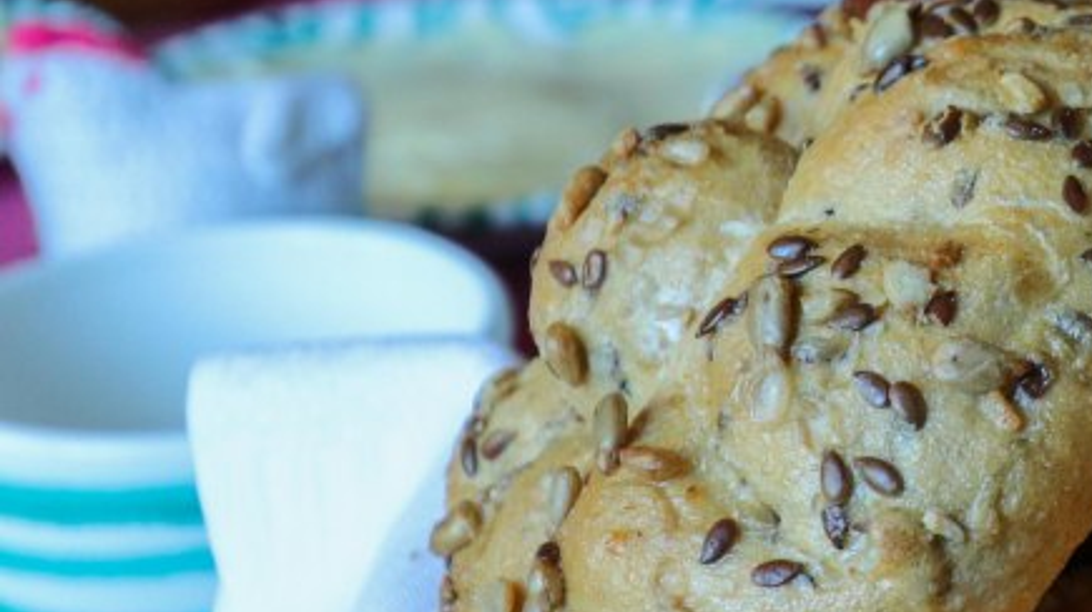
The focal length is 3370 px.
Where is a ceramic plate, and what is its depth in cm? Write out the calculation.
Pixel: (493, 81)
Opposite edges: (166, 71), (799, 26)
Size in pixels = √((799 − 166)² + (71 − 26)²) = 635 px
True size ≈ 21.7 cm
Distance from the camera = focal length × true size ÷ size in pixels = 3370 × 21.7 ÷ 635 = 115.2 cm
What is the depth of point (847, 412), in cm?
69.8
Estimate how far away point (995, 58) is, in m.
0.730
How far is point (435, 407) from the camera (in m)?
0.802
